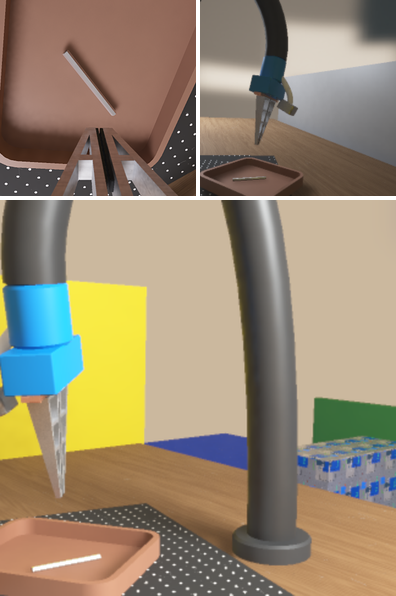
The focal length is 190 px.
### What's the distance between the spot at pixel (189,40) and the tray at (114,45)?
6.7 centimeters

### How far is the tray at (114,45) from where the picture was taken?
16.2 centimeters

### The spot at pixel (74,116) and the spot at pixel (151,123): distance?
8.0 centimeters

